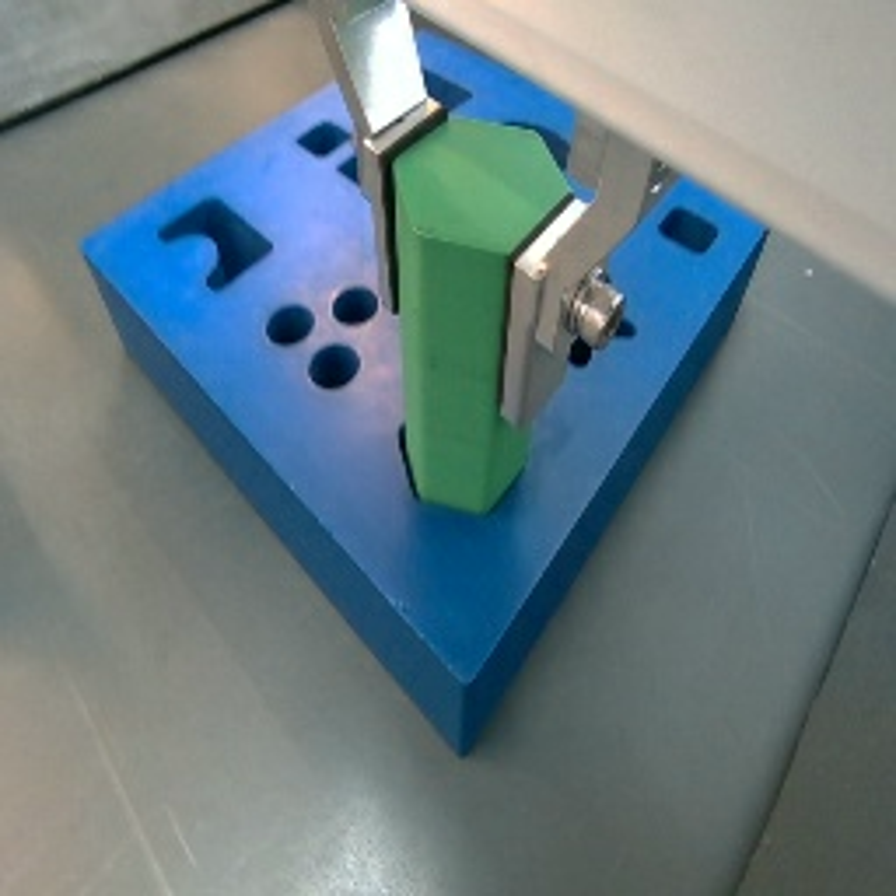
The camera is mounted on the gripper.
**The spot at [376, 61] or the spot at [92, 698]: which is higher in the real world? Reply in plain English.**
Of the spot at [376, 61] and the spot at [92, 698], the spot at [376, 61] is higher.

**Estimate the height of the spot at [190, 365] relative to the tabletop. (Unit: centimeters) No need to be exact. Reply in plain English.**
The spot at [190, 365] is 5 cm above the tabletop.

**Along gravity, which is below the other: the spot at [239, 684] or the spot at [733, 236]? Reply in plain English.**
The one that's lower is the spot at [239, 684].

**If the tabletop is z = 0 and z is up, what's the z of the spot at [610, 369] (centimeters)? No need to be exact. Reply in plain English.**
Relative to the tabletop, the height of the spot at [610, 369] is 5 cm.

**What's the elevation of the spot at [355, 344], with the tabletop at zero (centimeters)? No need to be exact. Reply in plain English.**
Relative to the tabletop, the height of the spot at [355, 344] is 5 cm.

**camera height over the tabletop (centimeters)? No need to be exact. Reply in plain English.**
The lens's height over the tabletop is 20 cm.

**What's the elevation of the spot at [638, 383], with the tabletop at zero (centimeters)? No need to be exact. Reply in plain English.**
The spot at [638, 383] is 5 cm above the tabletop.

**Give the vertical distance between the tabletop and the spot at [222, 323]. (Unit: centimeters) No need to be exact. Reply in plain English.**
The spot at [222, 323] is 5 cm above the tabletop.

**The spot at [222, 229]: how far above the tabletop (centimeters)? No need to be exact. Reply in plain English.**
Relative to the tabletop, the height of the spot at [222, 229] is 4 cm.

